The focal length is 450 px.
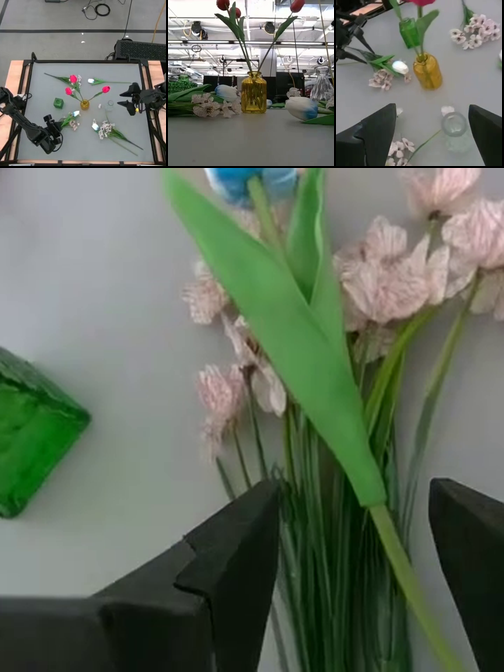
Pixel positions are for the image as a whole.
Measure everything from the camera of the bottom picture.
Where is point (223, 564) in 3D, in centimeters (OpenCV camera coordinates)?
(-0.4, 2.1, 6.7)

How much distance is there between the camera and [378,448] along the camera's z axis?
134mm

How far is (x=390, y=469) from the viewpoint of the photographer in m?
0.14

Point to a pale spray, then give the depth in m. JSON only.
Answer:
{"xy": [390, 287], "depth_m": 0.135}

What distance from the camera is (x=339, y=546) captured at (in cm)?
12.8

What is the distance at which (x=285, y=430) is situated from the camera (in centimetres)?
15.0

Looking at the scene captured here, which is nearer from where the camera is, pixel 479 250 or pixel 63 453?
pixel 479 250

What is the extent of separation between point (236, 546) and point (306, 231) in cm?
10.1

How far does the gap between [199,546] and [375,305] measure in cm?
9.5

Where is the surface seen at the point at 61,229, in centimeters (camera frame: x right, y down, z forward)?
(-9.3, -9.4, 23.5)

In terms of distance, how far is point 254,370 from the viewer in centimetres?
15.6

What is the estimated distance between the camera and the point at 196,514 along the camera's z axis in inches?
6.23

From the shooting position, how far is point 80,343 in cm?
20.5

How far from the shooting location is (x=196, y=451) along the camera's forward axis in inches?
6.55

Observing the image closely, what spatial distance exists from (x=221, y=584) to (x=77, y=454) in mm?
137

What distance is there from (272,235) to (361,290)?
0.03 m

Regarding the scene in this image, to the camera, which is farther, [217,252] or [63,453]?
[63,453]

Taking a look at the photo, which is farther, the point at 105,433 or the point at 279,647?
the point at 105,433
